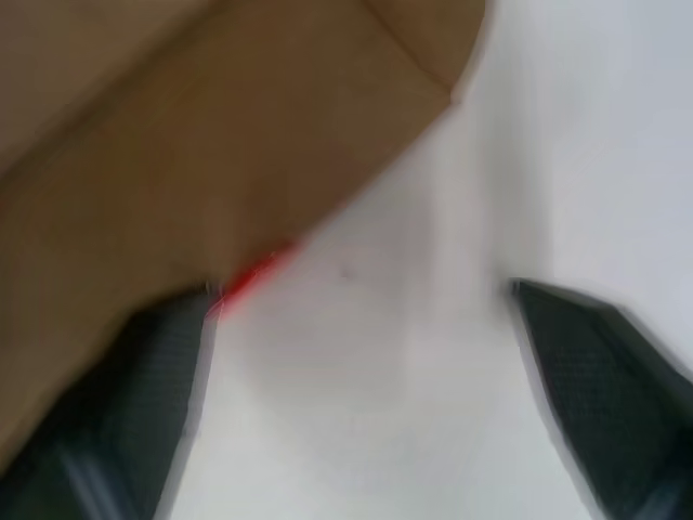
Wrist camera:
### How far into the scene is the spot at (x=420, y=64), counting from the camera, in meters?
0.10 m.

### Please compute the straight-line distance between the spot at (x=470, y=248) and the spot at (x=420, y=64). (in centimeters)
5 cm.

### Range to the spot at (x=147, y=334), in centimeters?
7 cm.

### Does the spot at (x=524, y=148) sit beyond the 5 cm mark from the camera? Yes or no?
Yes.

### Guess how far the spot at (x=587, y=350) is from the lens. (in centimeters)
7 cm.

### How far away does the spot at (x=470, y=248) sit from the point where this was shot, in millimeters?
115 mm.

